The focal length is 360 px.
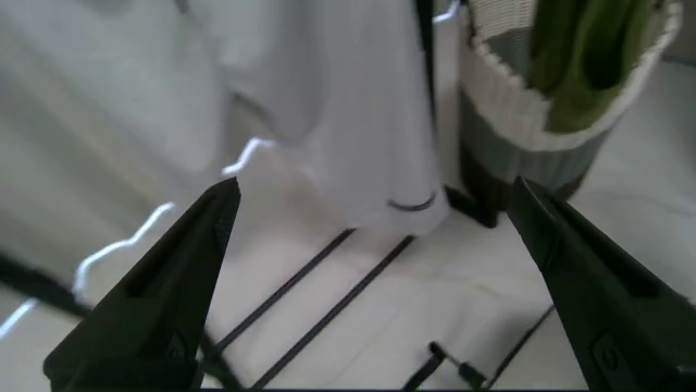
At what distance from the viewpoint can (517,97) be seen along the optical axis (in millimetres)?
582

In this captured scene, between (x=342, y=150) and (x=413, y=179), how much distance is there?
119mm

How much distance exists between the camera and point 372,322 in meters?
0.792

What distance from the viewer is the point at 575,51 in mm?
450

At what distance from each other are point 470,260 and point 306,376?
1.515 ft

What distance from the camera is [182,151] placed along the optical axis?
511 mm

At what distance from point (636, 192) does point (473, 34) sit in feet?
2.043

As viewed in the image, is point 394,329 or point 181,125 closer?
point 181,125

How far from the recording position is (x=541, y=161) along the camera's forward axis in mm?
661

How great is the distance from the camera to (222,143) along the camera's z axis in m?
0.510

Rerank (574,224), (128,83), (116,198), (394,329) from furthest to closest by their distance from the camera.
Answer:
(116,198) → (394,329) → (128,83) → (574,224)

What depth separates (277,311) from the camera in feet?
2.787

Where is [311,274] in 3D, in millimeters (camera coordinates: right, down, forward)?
(-83, 199, 894)

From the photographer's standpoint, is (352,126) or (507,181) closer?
(352,126)

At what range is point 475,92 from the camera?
71.9 cm

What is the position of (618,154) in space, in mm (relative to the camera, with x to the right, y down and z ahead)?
(763, -119, 954)

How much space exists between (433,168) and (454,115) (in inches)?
27.70

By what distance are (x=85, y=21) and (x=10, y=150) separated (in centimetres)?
63.1

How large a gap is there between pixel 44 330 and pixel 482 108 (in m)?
1.254

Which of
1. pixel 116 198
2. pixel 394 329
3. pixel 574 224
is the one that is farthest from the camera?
pixel 116 198

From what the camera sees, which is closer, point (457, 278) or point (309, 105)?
point (309, 105)

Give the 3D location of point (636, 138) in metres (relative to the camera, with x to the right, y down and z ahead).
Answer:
(0.829, -0.165, 0.970)

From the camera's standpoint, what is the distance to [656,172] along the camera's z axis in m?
0.898
